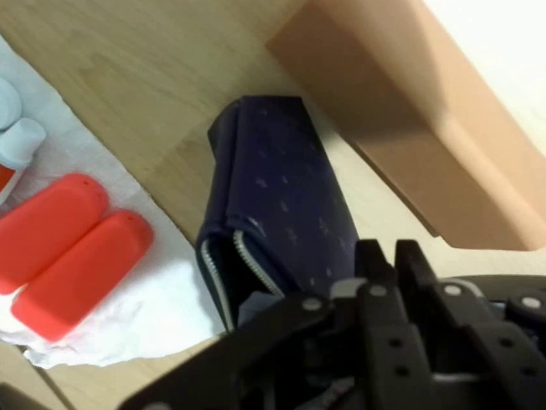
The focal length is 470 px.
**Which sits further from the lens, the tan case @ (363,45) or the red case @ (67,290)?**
red case

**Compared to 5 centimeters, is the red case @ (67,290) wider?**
No.

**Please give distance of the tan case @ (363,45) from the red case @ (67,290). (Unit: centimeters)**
24.5

